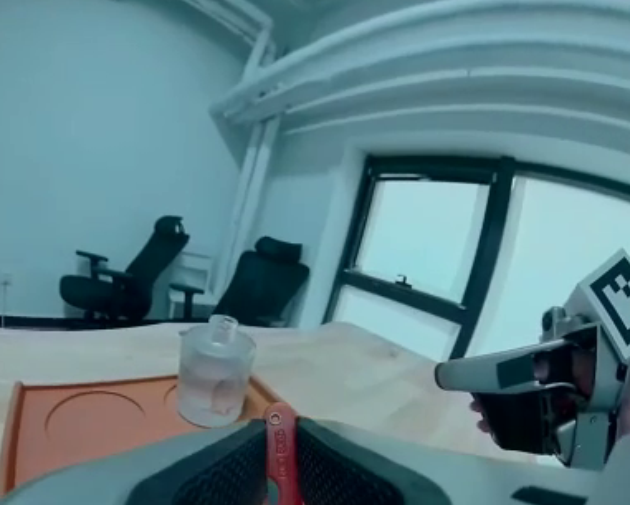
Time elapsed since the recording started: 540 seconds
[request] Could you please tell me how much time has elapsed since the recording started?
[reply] 540 seconds.
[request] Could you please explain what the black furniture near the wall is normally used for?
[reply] It is normally used for sitting on, such as when working at a desk.
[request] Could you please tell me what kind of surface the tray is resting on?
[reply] A light-coloured tabletop.
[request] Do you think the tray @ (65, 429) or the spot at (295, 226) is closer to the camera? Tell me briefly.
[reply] The tray @ (65, 429) is in front.
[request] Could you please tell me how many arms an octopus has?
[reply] An octopus has eight arms.
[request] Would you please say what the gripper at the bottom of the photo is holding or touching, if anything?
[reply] It appears to be holding a slim red object between its fingers.
